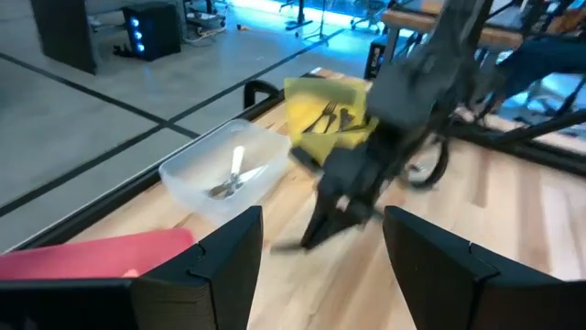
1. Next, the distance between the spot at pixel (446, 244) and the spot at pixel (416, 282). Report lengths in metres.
0.017 m
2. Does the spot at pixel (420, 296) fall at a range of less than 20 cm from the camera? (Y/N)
Y
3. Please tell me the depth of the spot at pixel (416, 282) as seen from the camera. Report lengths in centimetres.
8.3 cm
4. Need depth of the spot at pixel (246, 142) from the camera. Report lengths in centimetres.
55.0 cm
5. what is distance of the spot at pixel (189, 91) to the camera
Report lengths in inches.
101.0 in
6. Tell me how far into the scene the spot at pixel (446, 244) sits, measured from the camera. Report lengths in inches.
2.9 in
